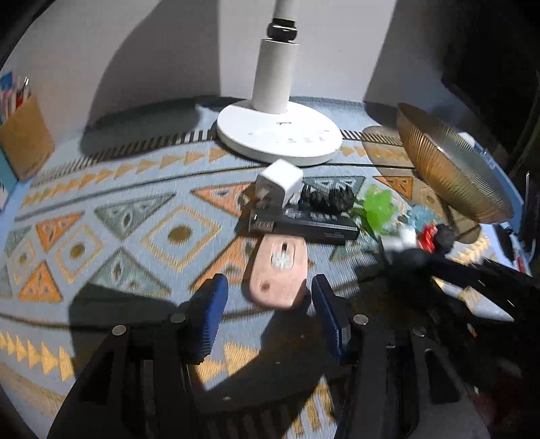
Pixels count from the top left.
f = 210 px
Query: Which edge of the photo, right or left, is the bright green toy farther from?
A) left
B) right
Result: A) left
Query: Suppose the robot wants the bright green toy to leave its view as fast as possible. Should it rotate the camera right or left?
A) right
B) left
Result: B) left
